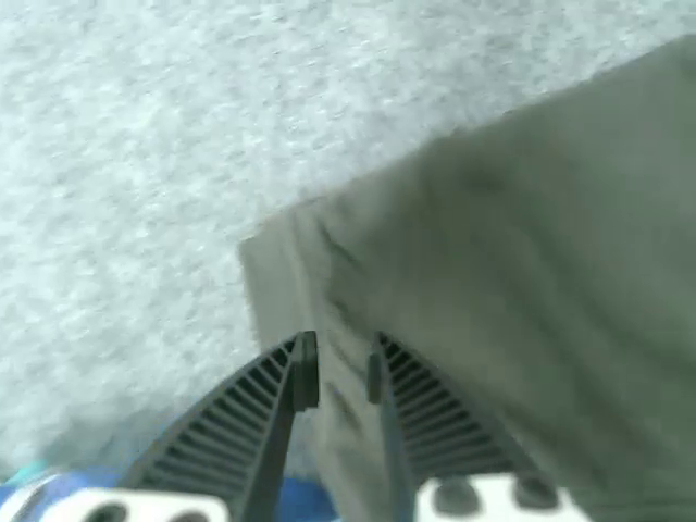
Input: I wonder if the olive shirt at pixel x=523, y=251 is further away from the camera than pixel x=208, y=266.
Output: no
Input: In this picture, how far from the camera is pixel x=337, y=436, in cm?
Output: 19.9 centimeters
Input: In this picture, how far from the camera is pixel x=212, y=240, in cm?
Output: 22.5 centimeters
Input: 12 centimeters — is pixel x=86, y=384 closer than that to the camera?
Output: no
